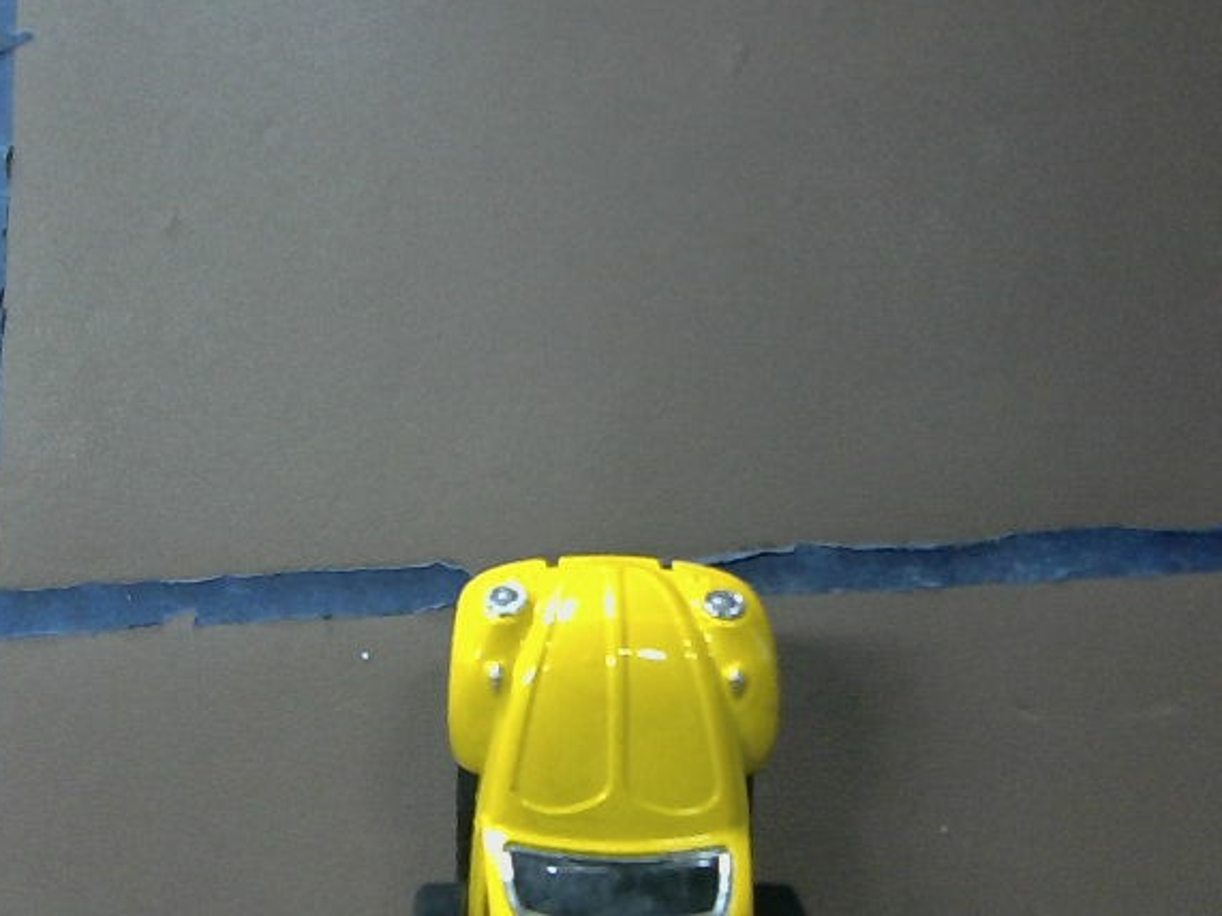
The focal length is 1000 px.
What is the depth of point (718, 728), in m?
0.136
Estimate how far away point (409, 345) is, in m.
0.204
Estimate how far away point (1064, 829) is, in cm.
17.8
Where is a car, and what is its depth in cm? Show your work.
Position in the image: (611, 679)
Opposite edges: (450, 735), (775, 735)
Size in the image = 775 - 450 = 325 px
True size: about 4.7 cm
Distance from the camera = focal length * true size / size in the image = 1000 * 4.7 / 325 = 14.5 cm
